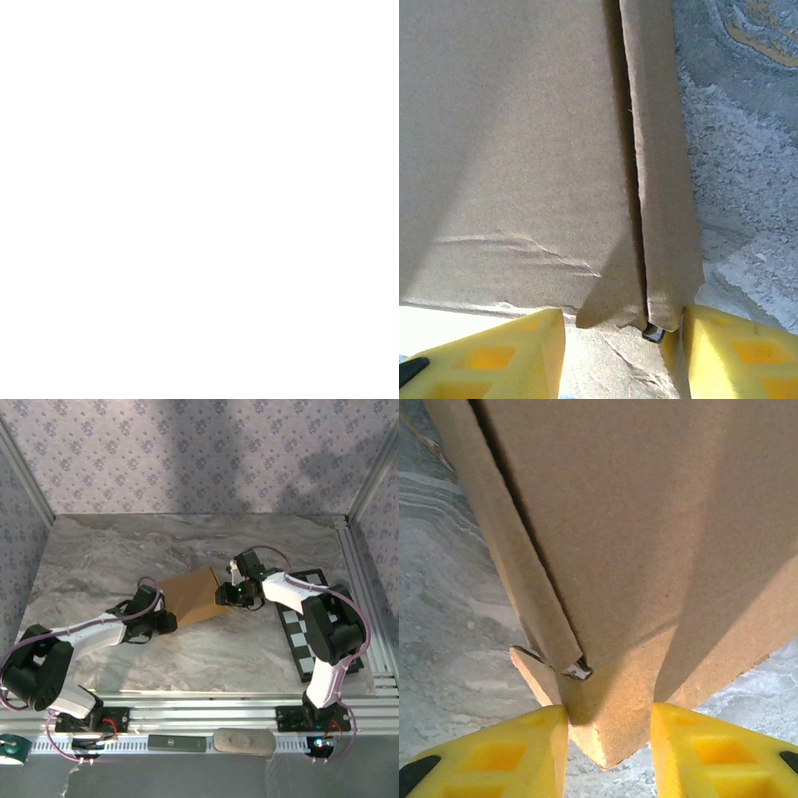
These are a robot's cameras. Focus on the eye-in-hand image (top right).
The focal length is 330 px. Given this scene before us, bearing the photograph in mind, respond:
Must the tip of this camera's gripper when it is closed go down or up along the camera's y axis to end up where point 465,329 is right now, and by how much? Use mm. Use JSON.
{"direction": "down", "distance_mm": 18}

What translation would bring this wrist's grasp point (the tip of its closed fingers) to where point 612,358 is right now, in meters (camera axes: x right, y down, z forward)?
(-0.003, 0.016, 0.012)

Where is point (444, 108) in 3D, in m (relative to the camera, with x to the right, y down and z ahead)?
(-0.059, -0.035, 0.127)

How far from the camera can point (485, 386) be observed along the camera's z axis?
5.9 centimetres

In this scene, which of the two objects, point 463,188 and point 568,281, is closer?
point 568,281

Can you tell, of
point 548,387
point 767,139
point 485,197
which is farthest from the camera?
point 485,197

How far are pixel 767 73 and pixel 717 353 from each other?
0.272 feet

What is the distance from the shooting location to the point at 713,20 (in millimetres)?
103

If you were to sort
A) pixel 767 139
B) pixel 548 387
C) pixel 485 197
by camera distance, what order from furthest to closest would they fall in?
pixel 485 197
pixel 767 139
pixel 548 387

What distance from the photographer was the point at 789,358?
0.200 ft

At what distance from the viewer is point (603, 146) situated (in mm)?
95

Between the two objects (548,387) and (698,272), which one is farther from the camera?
(698,272)

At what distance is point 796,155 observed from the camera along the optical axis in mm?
95

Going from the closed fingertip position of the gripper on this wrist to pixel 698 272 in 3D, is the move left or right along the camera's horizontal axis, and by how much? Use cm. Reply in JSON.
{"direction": "right", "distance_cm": 2.7}

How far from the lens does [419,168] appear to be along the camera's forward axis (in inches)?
5.40

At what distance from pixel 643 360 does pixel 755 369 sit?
0.05 metres

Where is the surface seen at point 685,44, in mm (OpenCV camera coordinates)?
(30, -53, 109)

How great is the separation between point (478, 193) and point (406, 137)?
0.149ft

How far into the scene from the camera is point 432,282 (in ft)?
0.46

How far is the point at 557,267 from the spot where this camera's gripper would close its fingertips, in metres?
0.03

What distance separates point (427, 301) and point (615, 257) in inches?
3.78

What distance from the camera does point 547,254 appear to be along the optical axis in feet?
0.35

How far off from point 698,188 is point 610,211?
3.7 centimetres

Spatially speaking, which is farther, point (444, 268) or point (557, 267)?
point (444, 268)

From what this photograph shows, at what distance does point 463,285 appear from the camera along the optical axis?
13.0 cm

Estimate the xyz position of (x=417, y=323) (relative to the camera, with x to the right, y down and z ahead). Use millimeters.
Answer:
(-82, 57, 153)

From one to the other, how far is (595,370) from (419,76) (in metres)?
0.13
